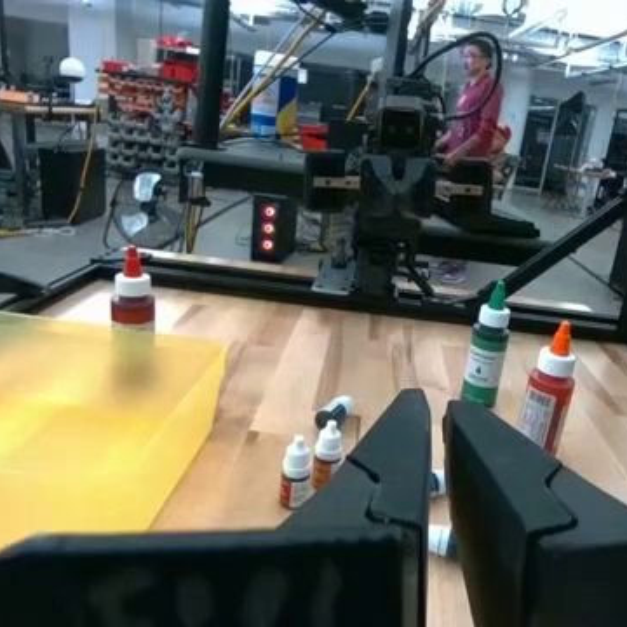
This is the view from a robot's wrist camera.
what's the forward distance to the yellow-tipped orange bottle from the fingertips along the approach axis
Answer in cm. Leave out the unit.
23.1

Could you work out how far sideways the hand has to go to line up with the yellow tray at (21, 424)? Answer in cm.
left 23.7

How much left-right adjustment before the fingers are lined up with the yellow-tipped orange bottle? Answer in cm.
right 9.2

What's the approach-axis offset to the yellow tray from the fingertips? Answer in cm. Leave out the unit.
20.2

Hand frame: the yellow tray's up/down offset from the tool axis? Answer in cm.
down 12.2

